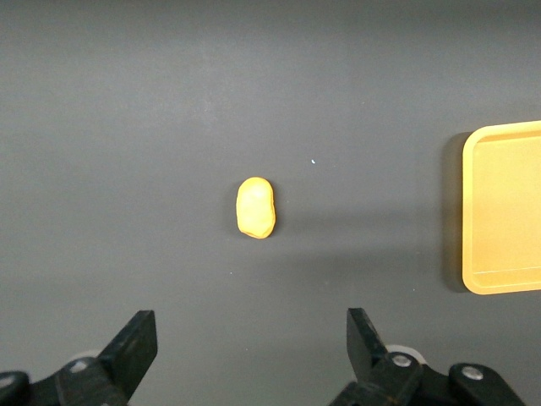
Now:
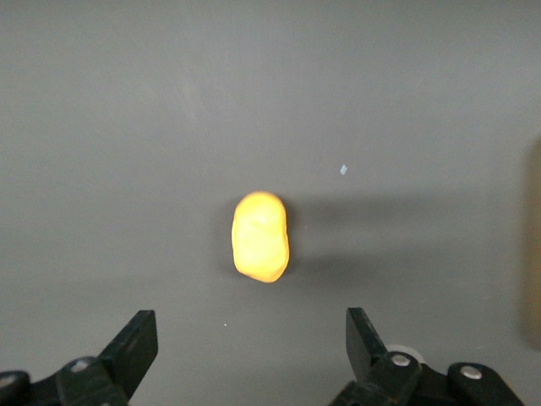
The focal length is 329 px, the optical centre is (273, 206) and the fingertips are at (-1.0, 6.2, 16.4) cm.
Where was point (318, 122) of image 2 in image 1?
[295, 129]
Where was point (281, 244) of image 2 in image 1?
[269, 211]
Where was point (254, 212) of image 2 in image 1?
[251, 190]
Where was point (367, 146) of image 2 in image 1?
[329, 146]
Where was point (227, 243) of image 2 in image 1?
[233, 213]
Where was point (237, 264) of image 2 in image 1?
[239, 225]
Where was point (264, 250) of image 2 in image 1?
[258, 215]
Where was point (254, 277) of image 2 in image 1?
[251, 235]
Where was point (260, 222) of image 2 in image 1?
[255, 197]
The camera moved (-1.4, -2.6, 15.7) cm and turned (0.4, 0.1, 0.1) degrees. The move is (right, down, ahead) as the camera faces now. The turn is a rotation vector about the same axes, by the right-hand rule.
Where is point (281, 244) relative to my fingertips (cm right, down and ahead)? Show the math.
In image 1: (269, 211)
Lens distortion: small
With the camera's turn undone = (269, 211) rotated by (-0.4, -0.1, -0.1) degrees = (268, 213)
Parallax in y = 213 - 244 = -31 px
Pixels from centre = 213 - 206 = 7 px
Depth = (focal length * move down - pixels from centre * move ahead) / parallax = (329 * (-2.6) - 7 * 15.7) / (-31) = (-855.4 - 109.9) / (-31) = -965.3 / (-31) = 31.1 cm
Right of the camera = (x - centre x) * depth / focal length = (281 - 273) * 31.1 / 329 = 0.8 cm
Down from the camera = (y - centre y) * depth / focal length = (244 - 206) * 31.1 / 329 = 3.6 cm
Offset = (right, down, depth) - fingertips = (0.8, 3.6, 31.1) - (-1.0, 6.2, 16.4) = (1.8, -2.6, 14.7) cm
Between the fingers? no
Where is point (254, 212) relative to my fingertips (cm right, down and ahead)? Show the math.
In image 1: (251, 190)
Lens distortion: small
With the camera's turn undone = (251, 190) rotated by (-0.4, -0.1, -0.1) degrees = (250, 192)
Parallax in y = 192 - 212 = -20 px
Pixels from centre = 192 - 206 = -14 px
Depth = (focal length * move down - pixels from centre * move ahead) / parallax = (329 * (-2.6) - (-14) * 15.7) / (-20) = (-855.4 - (-219.8)) / (-20) = -635.6 / (-20) = 31.8 cm
Right of the camera = (x - centre x) * depth / focal length = (254 - 273) * 31.8 / 329 = -1.8 cm
Down from the camera = (y - centre y) * depth / focal length = (212 - 206) * 31.8 / 329 = 0.6 cm
Offset = (right, down, depth) - fingertips = (-1.8, 0.6, 31.8) - (-1.0, 6.2, 16.4) = (-0.8, -5.6, 15.4) cm
Between the fingers? no
